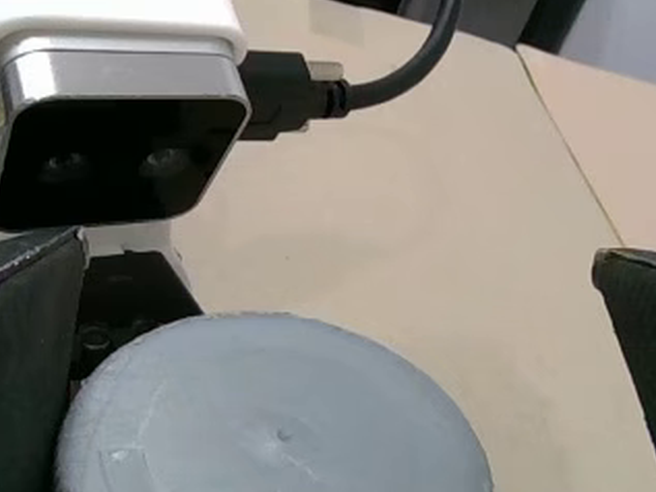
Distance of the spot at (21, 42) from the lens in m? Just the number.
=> 0.120
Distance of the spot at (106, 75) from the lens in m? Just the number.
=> 0.121
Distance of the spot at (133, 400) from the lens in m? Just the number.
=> 0.090
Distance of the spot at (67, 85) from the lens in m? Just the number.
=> 0.118
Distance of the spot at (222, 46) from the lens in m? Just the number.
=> 0.135
